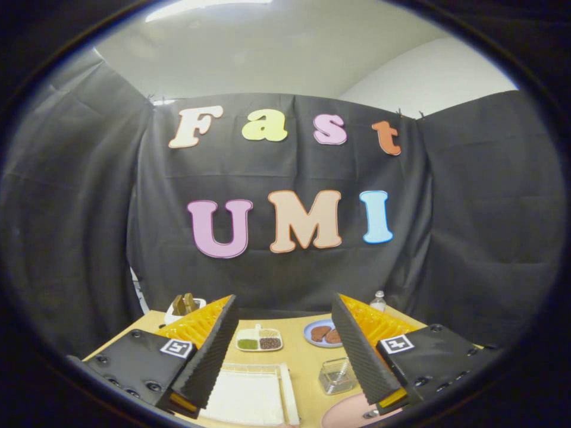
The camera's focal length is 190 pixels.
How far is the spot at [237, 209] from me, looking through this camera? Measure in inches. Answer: 35.6 inches
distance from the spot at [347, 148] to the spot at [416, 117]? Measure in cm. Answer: 81.6 centimeters
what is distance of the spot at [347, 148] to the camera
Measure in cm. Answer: 104.8 centimeters
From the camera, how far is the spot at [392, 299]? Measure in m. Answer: 0.965 meters
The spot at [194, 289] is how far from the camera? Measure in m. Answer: 0.836 meters
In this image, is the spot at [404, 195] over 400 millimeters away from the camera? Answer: yes
